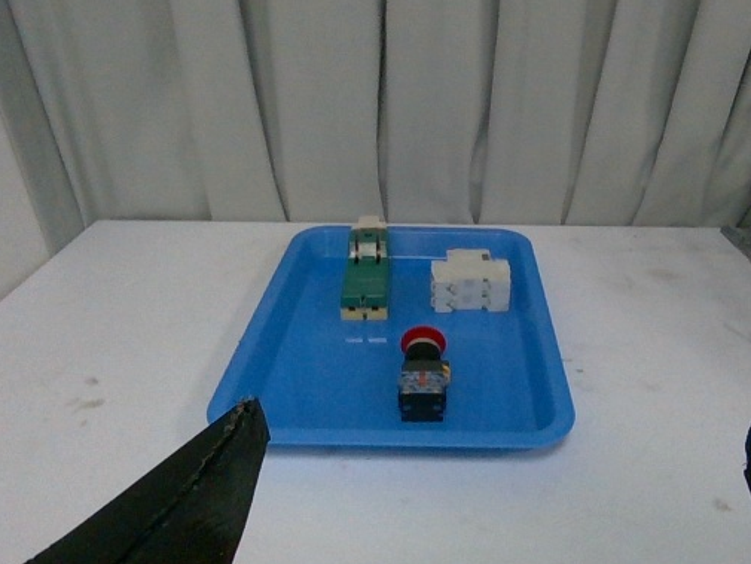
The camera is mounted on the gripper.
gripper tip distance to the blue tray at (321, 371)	43.7 cm.
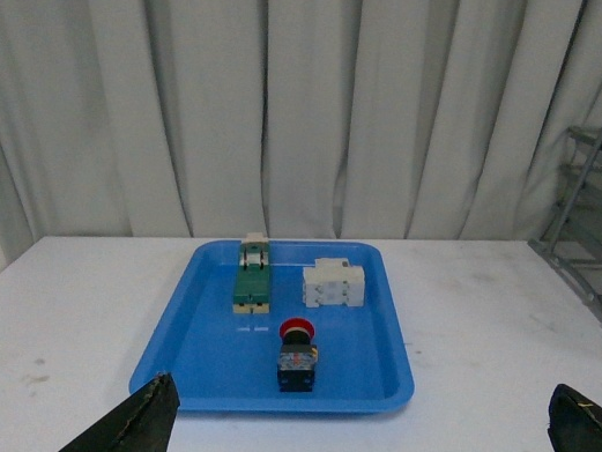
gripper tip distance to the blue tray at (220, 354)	43.4 cm.
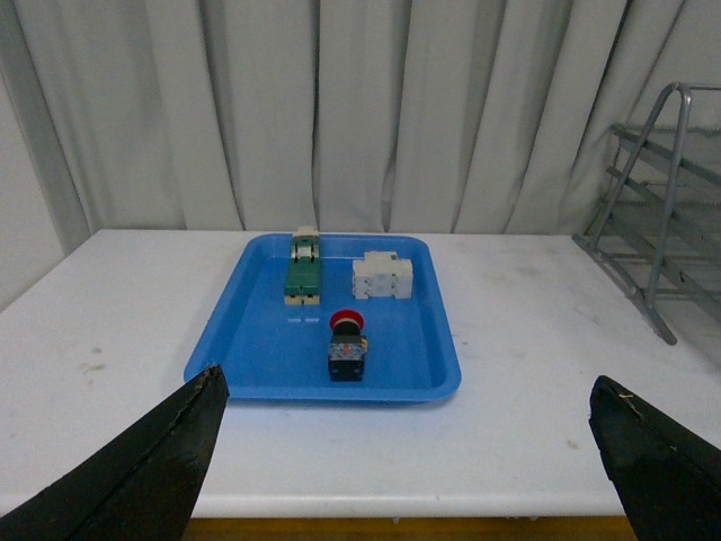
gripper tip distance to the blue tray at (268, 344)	43.8 cm.
